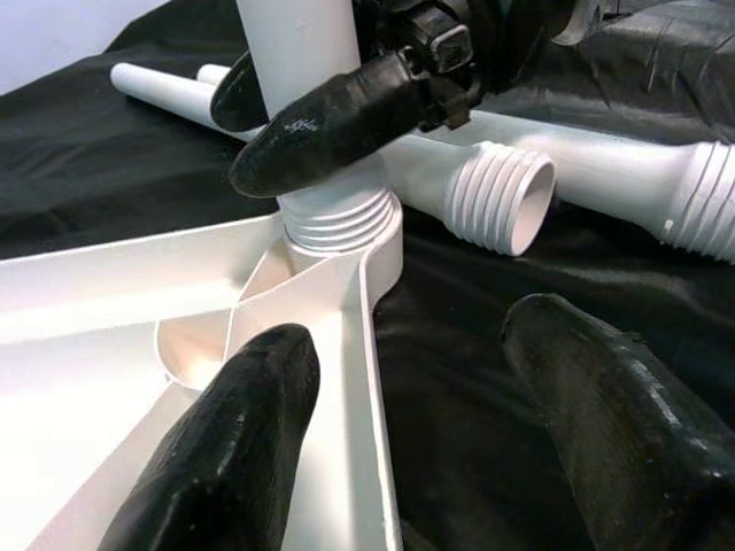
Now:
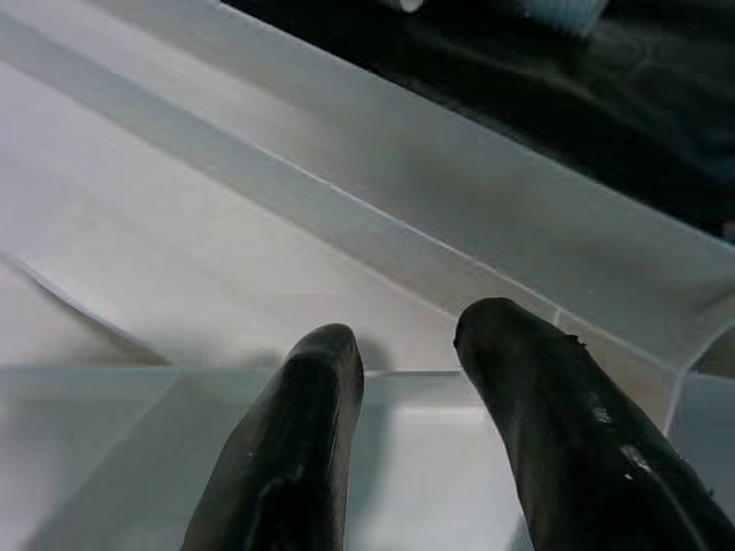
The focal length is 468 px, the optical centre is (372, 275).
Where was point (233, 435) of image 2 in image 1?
on the gripper
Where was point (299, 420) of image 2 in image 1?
on the gripper
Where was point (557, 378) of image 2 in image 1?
on the gripper
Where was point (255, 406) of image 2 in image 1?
on the gripper
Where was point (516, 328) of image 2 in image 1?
on the gripper
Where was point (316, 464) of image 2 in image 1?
on the gripper
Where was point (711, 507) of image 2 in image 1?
on the gripper
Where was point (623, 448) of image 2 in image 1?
on the gripper
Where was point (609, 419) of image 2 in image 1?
on the gripper
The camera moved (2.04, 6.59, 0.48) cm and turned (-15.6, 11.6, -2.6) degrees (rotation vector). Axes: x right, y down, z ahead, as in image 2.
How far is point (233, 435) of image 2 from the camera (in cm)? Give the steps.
Same point in image 1: it moves with the camera, so can't triangulate
Depth ≈ 6.7 cm
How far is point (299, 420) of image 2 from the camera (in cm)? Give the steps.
Same point in image 1: it moves with the camera, so can't triangulate
Depth ≈ 6.5 cm
